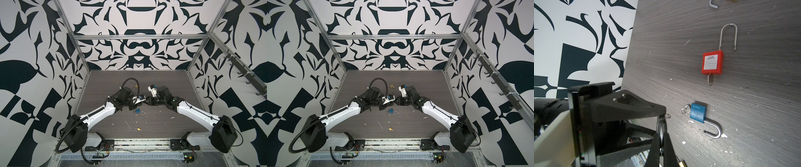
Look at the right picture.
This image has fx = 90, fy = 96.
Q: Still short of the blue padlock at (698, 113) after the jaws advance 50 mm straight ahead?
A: yep
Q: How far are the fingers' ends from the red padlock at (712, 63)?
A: It measures 185 mm.
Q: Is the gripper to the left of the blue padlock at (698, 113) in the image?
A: yep
